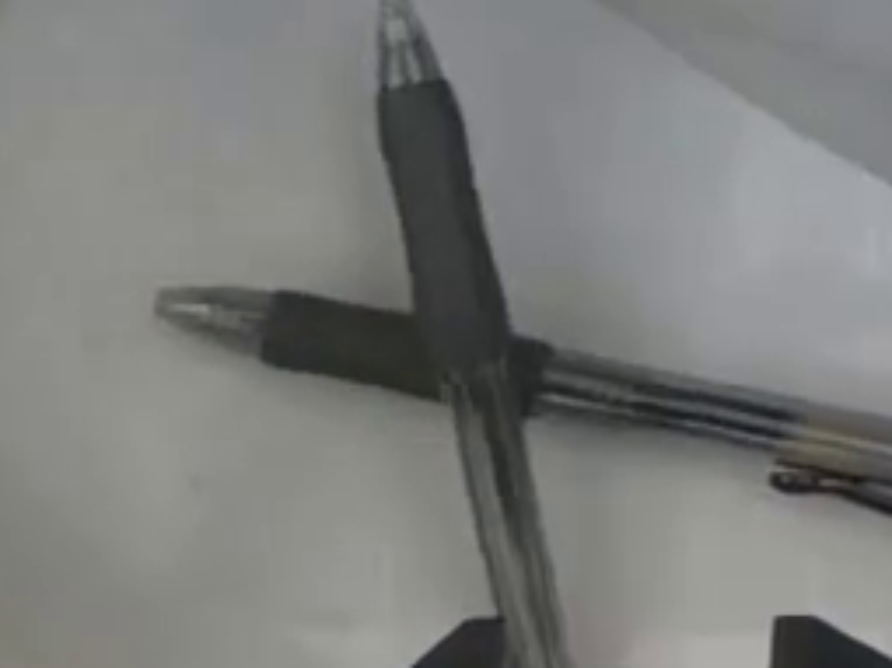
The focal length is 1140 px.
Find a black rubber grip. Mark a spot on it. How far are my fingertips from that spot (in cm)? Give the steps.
Where the fingertips would meet: at (640, 655), depth: about 10.9 cm
Black rubber grip: at (463, 316), depth: about 14.7 cm
Ahead = object depth - fingertip depth = 14.7 - 10.9 = 3.8 cm
Right of the fingertips: about -1.9 cm
Down from the fingertips: about -3.7 cm
Straight-line distance = sqrt(ahead^2 + right^2 + down^2) = sqrt(3.8^2 + (-1.9)^2 + (-3.7)^2) = 5.6 cm
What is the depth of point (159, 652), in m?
0.167
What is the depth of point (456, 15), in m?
0.156
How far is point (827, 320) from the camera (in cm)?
16.1
